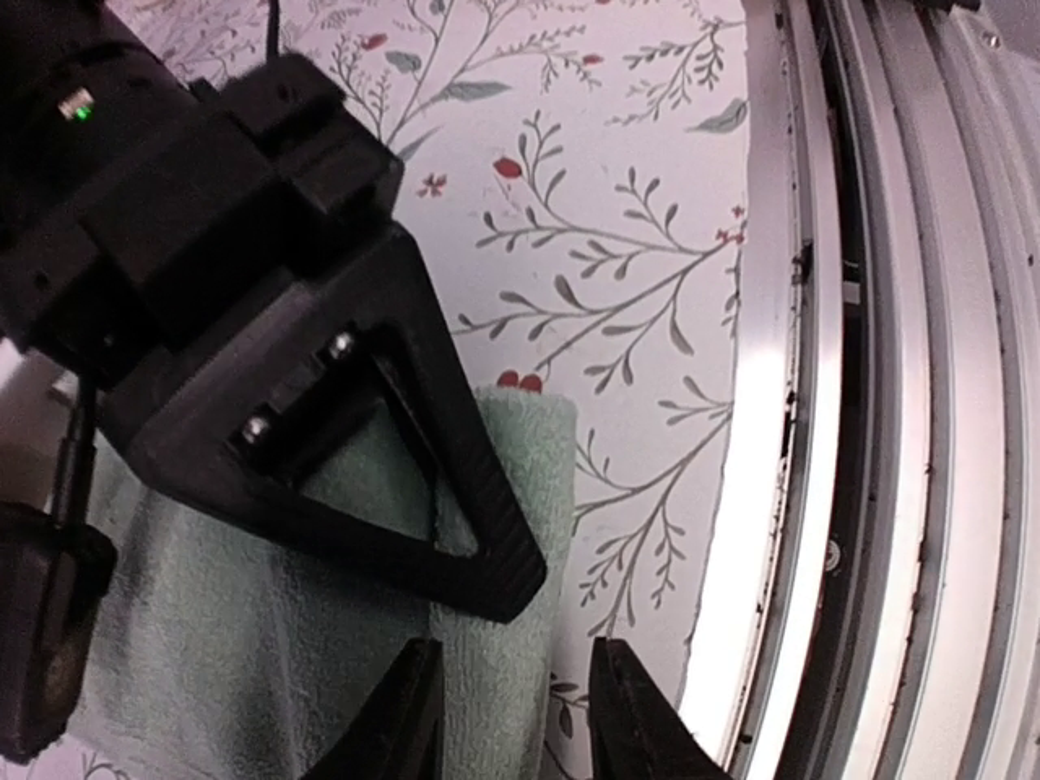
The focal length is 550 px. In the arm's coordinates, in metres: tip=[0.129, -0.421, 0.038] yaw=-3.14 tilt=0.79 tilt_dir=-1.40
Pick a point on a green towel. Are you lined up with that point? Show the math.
Green towel: pixel (239, 654)
Going straight down, the gripper lands at: (529, 650)
Gap right in the picture ≈ -0.075 m
Gap up in the picture ≈ -0.009 m
Picture right, in the arm's axes = (cos(yaw), sin(yaw)) = (cos(-3.14), sin(-3.14)) = (-1.000, -0.002)
Picture up, in the arm's axes = (-sin(yaw), cos(yaw)) = (0.002, -1.000)
Move = gap right × picture right + gap up × picture up = -0.075 × (-1.000, -0.002) + (-0.009) × (0.002, -1.000) = (0.075, 0.009) m
Target = tip + move = (0.129, -0.421) + (0.075, 0.009) = (0.204, -0.412) m
Distance to move = √(0.075² + 0.009²) = 0.076 m
Lined up (within 0.02 m)? 0.076 ≥ 0.02, so no
